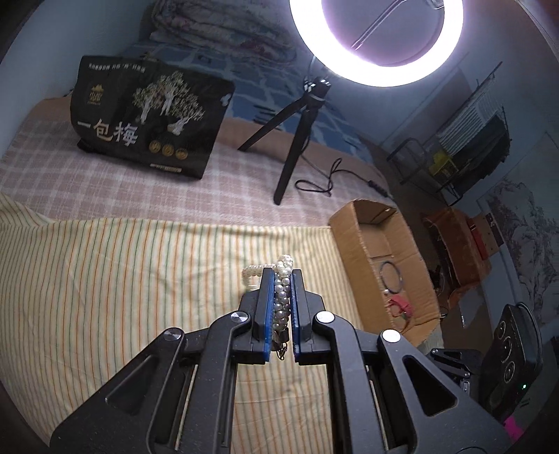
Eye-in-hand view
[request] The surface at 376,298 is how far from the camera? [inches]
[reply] Roughly 10 inches.
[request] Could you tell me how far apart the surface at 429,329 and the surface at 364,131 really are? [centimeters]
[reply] Roughly 196 centimeters.
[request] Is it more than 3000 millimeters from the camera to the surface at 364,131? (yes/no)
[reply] No.
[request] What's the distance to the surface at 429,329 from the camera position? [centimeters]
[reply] Roughly 28 centimeters.
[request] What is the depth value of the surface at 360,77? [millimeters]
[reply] Roughly 228 millimeters.
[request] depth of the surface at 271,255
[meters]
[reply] Roughly 0.28 meters.
